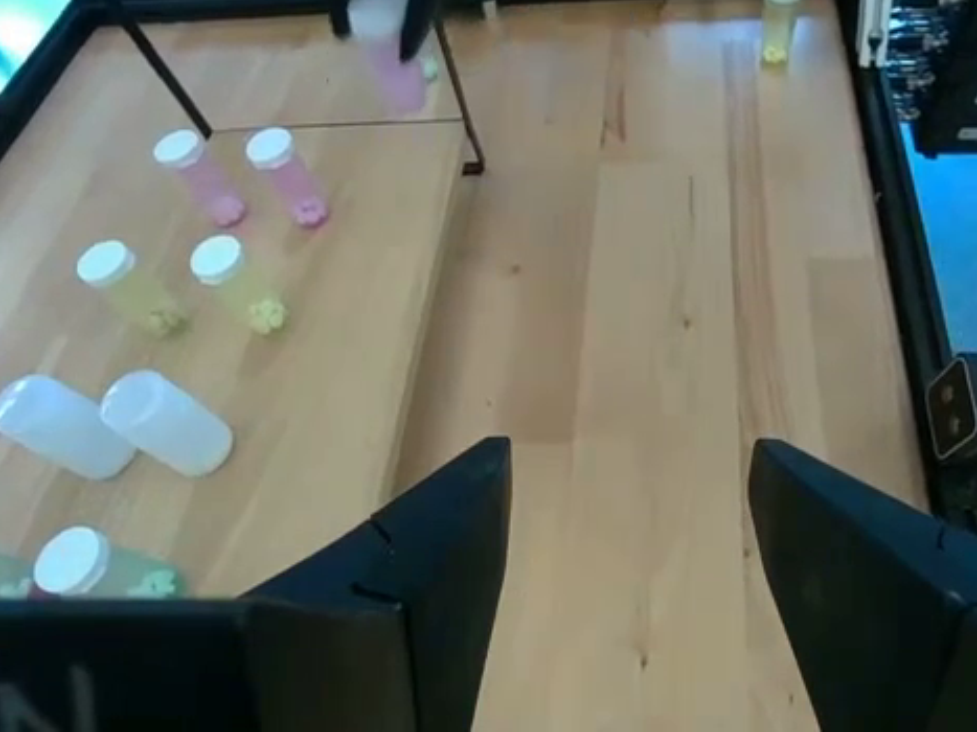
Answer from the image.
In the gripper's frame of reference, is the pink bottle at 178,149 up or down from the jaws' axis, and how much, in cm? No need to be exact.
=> In the end effector's frame, the vertical correction needed to align with the pink bottle at 178,149 is 4 cm up.
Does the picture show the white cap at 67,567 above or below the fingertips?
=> The white cap at 67,567 appears below the fingertips in the picture.
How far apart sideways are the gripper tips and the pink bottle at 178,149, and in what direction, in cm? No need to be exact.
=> The left/right gap between the gripper fingers and the pink bottle at 178,149 measures 24 cm to the left.
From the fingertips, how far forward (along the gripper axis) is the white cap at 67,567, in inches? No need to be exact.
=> Looking down the gripper's axis, the fingertips are behind the white cap at 67,567 by 5 in.
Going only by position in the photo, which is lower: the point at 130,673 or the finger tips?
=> The point at 130,673 is lower in the photo.
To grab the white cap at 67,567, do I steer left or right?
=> To bring the tool in line with the white cap at 67,567, nudge it left.
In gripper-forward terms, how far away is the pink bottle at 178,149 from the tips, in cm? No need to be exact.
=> The axial distance from the jaws to the pink bottle at 178,149 is 32 cm.
